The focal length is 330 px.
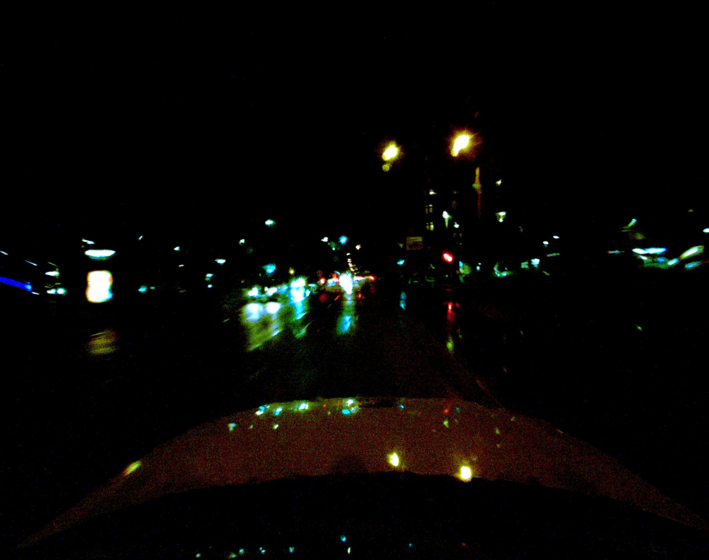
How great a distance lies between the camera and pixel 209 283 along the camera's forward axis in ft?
130

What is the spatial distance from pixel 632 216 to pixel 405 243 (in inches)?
1963

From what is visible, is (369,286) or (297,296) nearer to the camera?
(297,296)

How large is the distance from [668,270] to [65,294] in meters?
64.5

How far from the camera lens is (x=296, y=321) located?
1071 centimetres

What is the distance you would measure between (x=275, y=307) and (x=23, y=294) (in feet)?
57.3

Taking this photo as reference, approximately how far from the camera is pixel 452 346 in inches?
257

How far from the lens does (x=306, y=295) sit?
2762 cm

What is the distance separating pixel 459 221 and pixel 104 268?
56.1 metres

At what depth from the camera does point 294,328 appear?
926 cm

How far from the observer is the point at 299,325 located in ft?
32.2

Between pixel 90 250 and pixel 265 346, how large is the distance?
21963 millimetres

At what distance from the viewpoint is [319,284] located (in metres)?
27.7

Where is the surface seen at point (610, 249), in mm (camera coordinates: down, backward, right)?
(-5094, -55679, 43996)

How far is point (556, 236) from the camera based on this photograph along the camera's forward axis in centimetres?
5923

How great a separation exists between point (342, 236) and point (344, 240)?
509 mm

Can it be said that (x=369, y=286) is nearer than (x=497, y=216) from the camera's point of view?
Yes

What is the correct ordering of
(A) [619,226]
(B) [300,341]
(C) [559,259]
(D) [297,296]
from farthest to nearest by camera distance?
1. (C) [559,259]
2. (A) [619,226]
3. (D) [297,296]
4. (B) [300,341]

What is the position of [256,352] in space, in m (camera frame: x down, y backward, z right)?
(1.40, -6.61, -1.91)

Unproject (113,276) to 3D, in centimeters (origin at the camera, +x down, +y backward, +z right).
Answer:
(-22, -1996, -1413)

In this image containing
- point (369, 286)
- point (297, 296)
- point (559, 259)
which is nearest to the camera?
point (297, 296)

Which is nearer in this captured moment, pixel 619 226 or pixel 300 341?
pixel 300 341

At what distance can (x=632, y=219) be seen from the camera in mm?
54218
